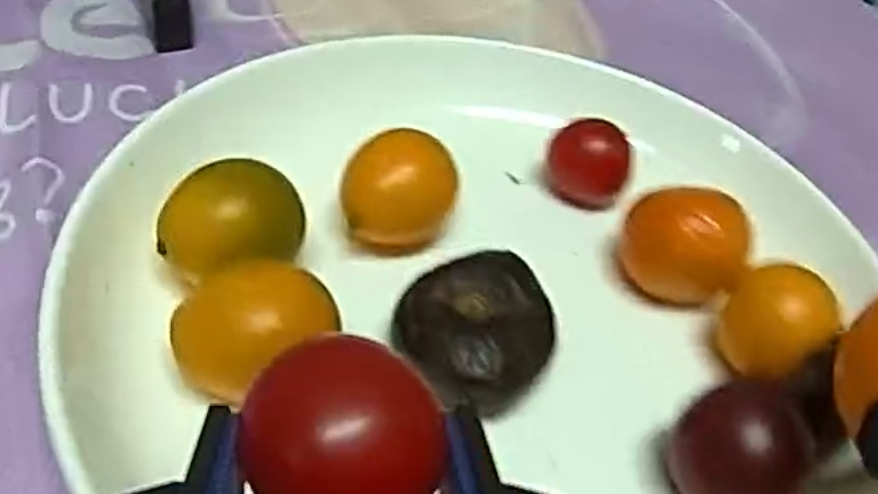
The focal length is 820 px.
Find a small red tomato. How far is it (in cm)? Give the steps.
Pixel: (589, 162)
Edge pixels: (577, 206), (599, 119)
Apparent size = sqrt((599 - 577)**2 + (206 - 119)**2) = 90 px
Actual size ~ 3.0 cm
Distance from the camera = focal length * actual size / apparent size = 820 * 3.0 / 90 = 27.3 cm
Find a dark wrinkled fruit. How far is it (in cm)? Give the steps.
Pixel: (475, 333)
Edge pixels: (430, 272), (533, 386)
Apparent size = sqrt((533 - 430)**2 + (386 - 272)**2) = 154 px
Actual size ~ 4.0 cm
Distance from the camera = focal length * actual size / apparent size = 820 * 4.0 / 154 = 21.3 cm
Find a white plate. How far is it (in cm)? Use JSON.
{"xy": [126, 439], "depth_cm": 18.1}
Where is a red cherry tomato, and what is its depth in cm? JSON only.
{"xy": [342, 439], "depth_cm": 10.9}
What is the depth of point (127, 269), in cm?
21.9
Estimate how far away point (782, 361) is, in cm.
20.2
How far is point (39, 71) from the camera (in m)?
0.309
